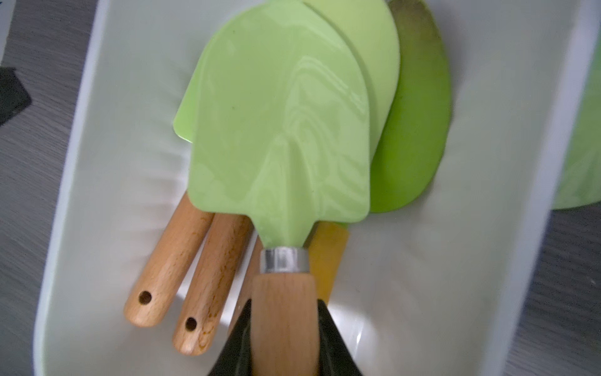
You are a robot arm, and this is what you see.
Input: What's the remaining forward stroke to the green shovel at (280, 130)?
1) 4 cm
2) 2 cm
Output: 2)
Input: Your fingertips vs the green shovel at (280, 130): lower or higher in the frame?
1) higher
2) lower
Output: 2)
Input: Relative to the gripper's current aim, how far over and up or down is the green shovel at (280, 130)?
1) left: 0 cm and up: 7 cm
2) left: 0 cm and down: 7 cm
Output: 1)
